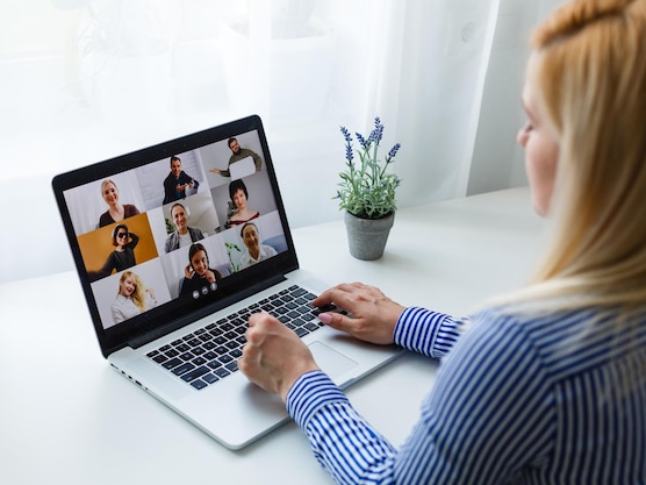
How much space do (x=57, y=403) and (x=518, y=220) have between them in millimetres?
892

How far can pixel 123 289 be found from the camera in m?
1.03

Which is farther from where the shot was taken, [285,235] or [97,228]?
[285,235]

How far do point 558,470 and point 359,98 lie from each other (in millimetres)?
915

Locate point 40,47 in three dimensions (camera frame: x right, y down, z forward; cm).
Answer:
(-40, -28, 117)

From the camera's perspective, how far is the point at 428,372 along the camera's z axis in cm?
104

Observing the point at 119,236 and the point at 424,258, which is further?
the point at 424,258

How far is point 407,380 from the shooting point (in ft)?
3.35

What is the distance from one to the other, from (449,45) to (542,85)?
0.90 metres

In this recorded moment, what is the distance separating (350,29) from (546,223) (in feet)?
2.71

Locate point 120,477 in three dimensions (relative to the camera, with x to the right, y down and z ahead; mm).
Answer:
(-211, 244, 854)

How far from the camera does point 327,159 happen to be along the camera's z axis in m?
1.49

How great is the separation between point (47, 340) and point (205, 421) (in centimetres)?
30

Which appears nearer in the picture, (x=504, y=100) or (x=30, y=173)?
(x=30, y=173)

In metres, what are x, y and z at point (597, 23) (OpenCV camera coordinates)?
(0.21, -0.16, 0.62)

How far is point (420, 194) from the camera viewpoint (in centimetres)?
159

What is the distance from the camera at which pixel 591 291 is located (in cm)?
66

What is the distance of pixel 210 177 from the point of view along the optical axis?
44.3 inches

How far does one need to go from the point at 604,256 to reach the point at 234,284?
617mm

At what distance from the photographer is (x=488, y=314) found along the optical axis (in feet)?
2.27

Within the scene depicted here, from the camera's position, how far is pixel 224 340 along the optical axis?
3.50ft

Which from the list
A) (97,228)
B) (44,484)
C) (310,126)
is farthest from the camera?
(310,126)

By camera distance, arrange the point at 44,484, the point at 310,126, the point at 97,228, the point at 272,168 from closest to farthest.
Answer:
the point at 44,484
the point at 97,228
the point at 272,168
the point at 310,126
